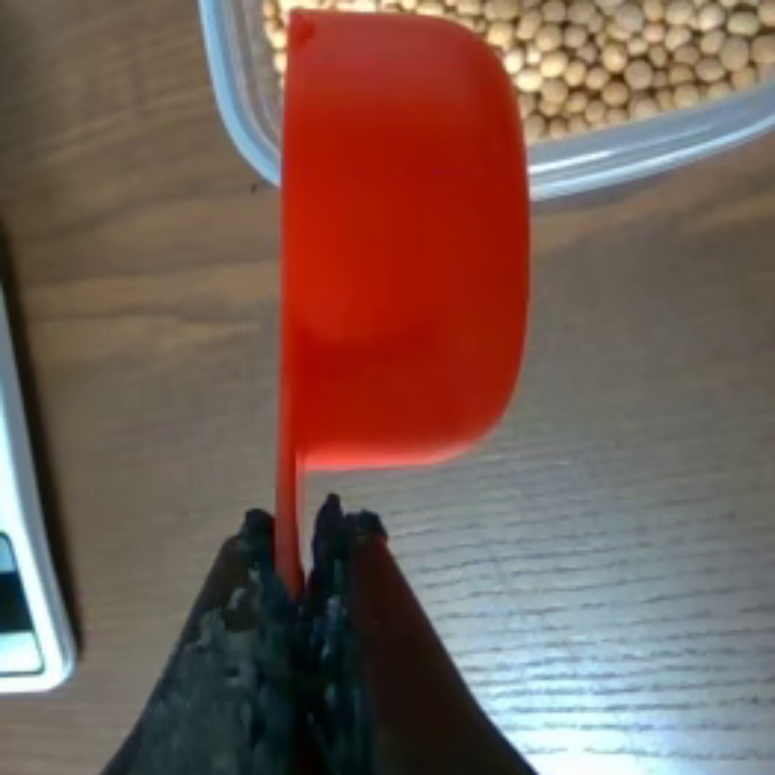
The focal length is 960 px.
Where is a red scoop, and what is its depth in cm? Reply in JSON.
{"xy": [406, 149], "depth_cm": 10.0}
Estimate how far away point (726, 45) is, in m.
0.224
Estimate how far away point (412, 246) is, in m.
0.098
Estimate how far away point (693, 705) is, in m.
0.275
